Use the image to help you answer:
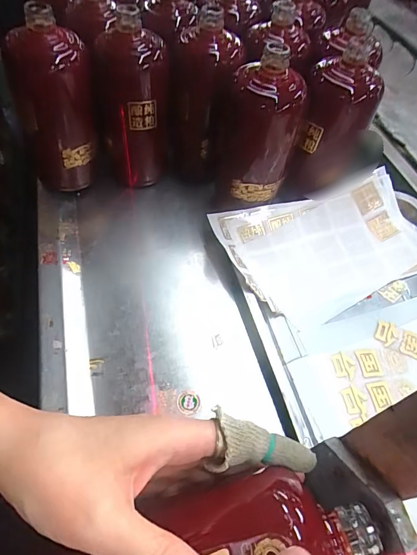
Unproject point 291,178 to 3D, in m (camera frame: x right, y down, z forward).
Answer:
(0.105, -0.125, 0.471)

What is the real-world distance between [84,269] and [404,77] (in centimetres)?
66.8

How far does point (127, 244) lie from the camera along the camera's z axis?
44.0 centimetres

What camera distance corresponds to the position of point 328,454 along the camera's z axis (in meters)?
0.237

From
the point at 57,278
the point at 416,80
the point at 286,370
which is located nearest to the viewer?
the point at 286,370

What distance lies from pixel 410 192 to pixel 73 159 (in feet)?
1.367

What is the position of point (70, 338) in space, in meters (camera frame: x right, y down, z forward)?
(-0.134, 0.059, 0.361)

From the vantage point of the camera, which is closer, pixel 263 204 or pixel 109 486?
pixel 109 486

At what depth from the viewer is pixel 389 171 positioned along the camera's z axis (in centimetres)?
47.8

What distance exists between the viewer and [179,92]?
45.3cm

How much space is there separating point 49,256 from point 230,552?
0.341m

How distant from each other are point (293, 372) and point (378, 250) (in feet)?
0.642

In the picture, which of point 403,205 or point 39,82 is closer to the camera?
point 39,82

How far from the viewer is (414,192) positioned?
47.6 centimetres

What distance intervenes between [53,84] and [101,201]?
0.151 meters

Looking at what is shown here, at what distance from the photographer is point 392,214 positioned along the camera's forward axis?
1.534 feet

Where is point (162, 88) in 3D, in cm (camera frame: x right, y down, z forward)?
(-5.5, -22.6, 44.4)

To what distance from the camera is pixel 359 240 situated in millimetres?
453

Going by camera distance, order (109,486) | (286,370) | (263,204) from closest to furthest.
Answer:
1. (109,486)
2. (286,370)
3. (263,204)

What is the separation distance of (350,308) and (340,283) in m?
0.032

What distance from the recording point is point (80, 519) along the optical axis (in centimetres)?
15.2

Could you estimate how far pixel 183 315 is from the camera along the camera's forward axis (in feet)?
1.275
